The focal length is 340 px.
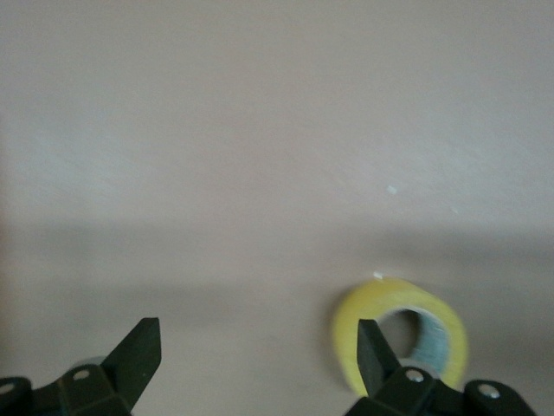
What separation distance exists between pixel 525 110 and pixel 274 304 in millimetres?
313

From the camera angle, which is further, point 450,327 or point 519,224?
point 519,224

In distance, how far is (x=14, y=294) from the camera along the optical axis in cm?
31.6

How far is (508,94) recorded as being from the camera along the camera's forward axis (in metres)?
0.33

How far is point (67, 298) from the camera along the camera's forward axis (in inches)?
12.53

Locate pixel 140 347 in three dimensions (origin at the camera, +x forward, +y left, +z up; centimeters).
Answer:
(13.1, 5.5, -5.3)

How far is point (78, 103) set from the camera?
31.3 centimetres

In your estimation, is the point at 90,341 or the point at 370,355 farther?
the point at 90,341

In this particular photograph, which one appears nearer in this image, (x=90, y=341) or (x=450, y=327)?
(x=450, y=327)

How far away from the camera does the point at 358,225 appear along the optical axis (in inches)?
12.88

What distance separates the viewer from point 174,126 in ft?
1.04

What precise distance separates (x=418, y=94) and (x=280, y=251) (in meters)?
0.20

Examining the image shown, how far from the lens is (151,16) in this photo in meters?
0.31

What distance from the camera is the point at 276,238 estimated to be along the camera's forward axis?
32.4 cm

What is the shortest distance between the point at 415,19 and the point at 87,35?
0.31 metres

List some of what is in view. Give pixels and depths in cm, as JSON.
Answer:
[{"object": "tape", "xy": [400, 333], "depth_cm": 33.0}]

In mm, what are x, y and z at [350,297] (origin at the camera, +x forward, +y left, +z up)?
(323, -68, -83)

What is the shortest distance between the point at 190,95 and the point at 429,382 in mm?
300
